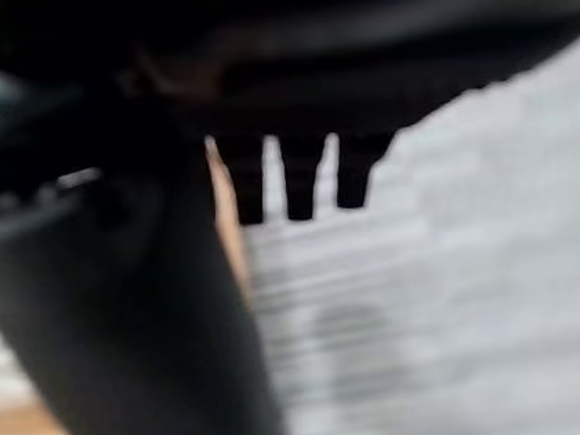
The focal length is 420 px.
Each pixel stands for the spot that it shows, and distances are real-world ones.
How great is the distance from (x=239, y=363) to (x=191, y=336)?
0.041 ft

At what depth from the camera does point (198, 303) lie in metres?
0.071

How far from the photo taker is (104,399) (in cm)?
6.4

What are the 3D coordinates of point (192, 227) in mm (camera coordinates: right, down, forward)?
(-16, 2, 68)

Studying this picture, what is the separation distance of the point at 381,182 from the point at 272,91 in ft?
1.834

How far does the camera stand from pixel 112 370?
64 mm

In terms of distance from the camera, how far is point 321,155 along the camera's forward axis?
98mm

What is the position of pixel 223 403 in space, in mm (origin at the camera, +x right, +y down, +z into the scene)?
(-12, 33, 73)

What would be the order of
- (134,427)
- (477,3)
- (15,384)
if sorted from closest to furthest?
(477,3), (134,427), (15,384)

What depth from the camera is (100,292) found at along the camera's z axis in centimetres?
6.1

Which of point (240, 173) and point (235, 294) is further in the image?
point (240, 173)

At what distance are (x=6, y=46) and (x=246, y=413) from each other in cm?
6.7

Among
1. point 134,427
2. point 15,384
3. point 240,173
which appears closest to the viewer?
point 134,427

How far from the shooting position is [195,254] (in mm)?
70

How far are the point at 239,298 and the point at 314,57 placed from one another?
0.049 m

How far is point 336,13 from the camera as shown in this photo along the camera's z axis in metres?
0.046

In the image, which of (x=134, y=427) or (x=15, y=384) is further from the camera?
(x=15, y=384)

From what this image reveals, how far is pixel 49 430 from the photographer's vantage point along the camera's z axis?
156 mm

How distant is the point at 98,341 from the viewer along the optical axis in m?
0.062

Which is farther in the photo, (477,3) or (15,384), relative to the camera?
(15,384)

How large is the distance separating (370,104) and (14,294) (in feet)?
0.180

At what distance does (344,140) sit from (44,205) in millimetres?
61

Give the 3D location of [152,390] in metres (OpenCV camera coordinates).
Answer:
(-0.022, 0.028, 0.067)
